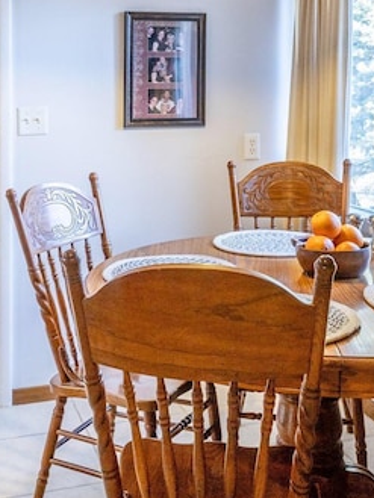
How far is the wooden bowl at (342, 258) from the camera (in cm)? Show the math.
Endpoints: (295, 255), (369, 262)
Real size ≈ 19.9 cm
Apparent size = sqrt((369 - 295)^2 + (262 - 255)^2) = 74 px
Focal length ≈ 860 px
Distance = focal length * real size / apparent size = 860 * 19.9 / 74 = 231.3 cm
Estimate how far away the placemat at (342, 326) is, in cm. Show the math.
Endpoints: (332, 301), (332, 345)
Real size ≈ 9.6 cm
Apparent size = 345 - 301 = 44 px
Distance = focal length * real size / apparent size = 860 * 9.6 / 44 = 187.6 cm
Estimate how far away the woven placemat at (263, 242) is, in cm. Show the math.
Endpoints: (213, 241), (298, 244)
Real size ≈ 27.5 cm
Apparent size = sqrt((298 - 213)^2 + (244 - 241)^2) = 85 px
Distance = focal length * real size / apparent size = 860 * 27.5 / 85 = 278.2 cm
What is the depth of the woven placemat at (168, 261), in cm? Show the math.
Endpoints: (102, 277), (232, 263)
Real size ≈ 36.1 cm
Apparent size = sqrt((232 - 102)^2 + (277 - 263)^2) = 131 px
Distance = focal length * real size / apparent size = 860 * 36.1 / 131 = 237.0 cm
